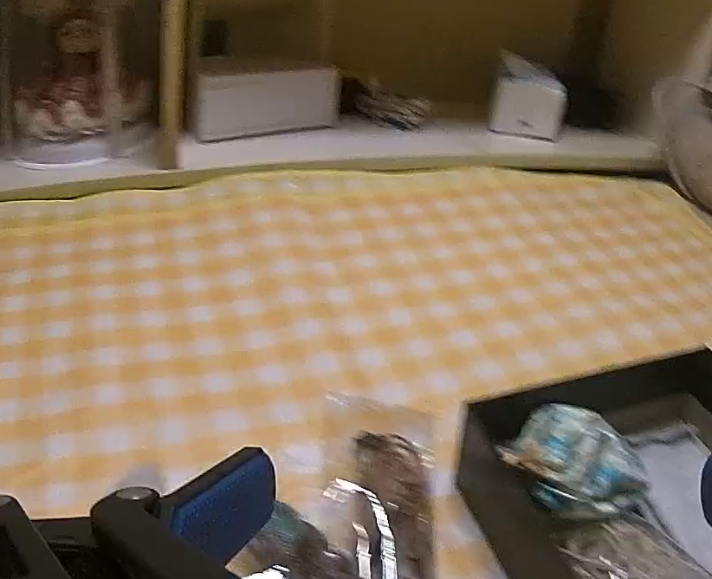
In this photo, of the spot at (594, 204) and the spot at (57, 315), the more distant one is the spot at (594, 204).
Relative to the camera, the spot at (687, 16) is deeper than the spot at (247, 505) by 64.9 centimeters.
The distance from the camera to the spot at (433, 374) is 46.7 centimeters.
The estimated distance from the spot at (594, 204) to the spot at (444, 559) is 50.5 centimeters.
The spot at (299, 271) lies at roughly 55.3 centimeters from the camera.
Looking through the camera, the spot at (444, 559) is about 34.5 centimeters away.
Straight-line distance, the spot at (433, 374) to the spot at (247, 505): 35.0 centimeters.
